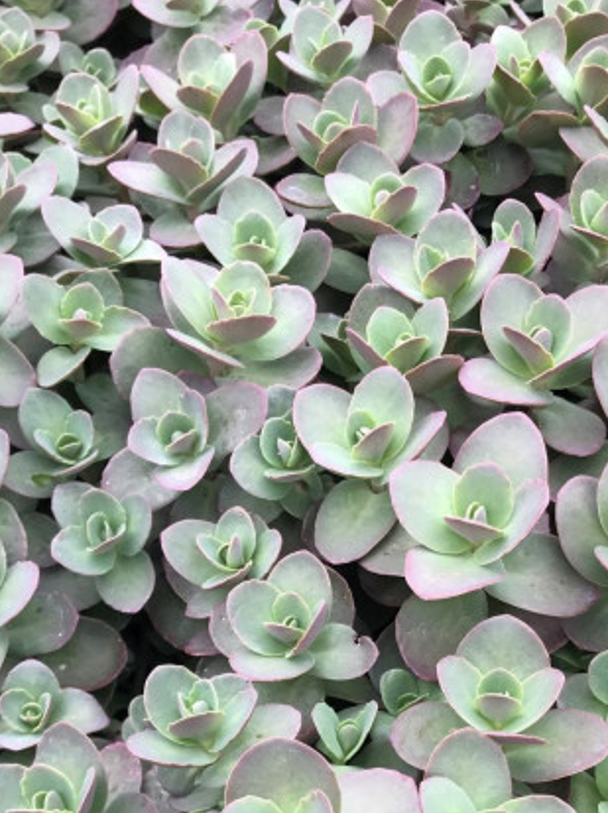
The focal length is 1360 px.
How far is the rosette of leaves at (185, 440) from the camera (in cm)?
28.7
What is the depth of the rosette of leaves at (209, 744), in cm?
25.4
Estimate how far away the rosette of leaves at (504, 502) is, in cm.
26.4
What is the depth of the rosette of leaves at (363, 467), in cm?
27.6
